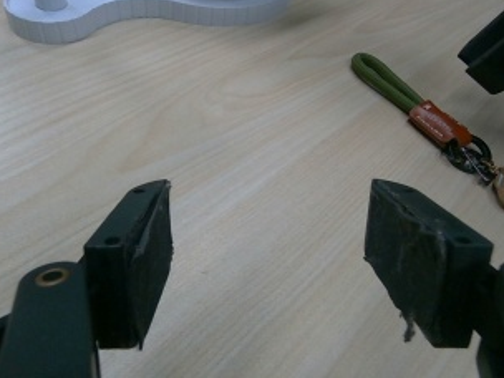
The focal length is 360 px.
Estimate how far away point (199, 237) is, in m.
0.17
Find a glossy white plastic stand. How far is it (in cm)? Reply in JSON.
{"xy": [58, 9], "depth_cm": 24.2}
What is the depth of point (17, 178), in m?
0.17
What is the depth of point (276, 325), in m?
0.15
